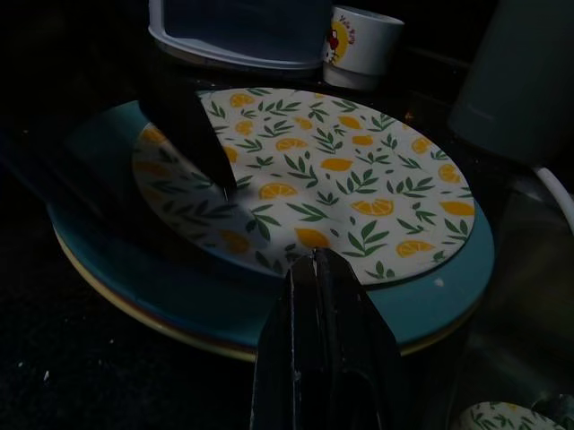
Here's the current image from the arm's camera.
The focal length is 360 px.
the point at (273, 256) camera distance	13.6 cm
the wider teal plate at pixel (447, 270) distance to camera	14.2 cm
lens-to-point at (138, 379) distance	11.5 cm
